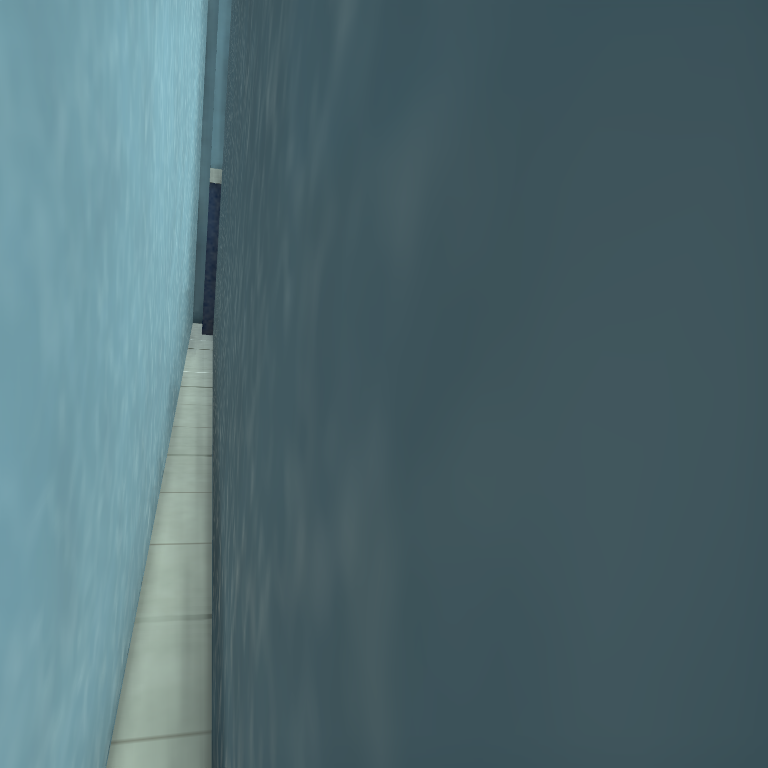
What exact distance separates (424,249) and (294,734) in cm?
27.6

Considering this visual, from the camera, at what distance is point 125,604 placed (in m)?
1.36

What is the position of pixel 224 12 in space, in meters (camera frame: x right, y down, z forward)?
(-1.327, -3.092, 5.003)

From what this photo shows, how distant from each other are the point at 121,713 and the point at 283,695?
117.8cm

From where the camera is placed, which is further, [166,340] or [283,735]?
[166,340]

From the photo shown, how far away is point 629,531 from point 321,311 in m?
0.24

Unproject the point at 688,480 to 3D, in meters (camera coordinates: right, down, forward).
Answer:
(0.036, 0.011, 0.071)

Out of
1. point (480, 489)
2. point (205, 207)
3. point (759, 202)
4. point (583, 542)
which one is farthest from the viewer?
point (205, 207)

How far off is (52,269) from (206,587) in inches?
55.18

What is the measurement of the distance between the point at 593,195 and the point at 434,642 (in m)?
0.10

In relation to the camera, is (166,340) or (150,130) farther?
(166,340)

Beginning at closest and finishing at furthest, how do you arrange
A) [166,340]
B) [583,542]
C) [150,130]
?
[583,542], [150,130], [166,340]

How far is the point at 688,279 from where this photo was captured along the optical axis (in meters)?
0.07

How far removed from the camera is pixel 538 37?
11.0cm

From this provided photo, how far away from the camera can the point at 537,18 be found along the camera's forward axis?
4.36 inches

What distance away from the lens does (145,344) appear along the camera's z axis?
1.50 metres

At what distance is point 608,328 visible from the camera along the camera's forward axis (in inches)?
3.40

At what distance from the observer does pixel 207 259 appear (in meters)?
5.44

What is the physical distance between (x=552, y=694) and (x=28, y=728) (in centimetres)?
67.2

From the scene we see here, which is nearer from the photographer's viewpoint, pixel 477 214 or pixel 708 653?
pixel 708 653

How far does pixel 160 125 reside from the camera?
158.1 centimetres

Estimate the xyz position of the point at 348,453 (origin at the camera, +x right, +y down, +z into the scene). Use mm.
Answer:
(-14, 27, 234)

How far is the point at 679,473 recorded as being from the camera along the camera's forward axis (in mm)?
72
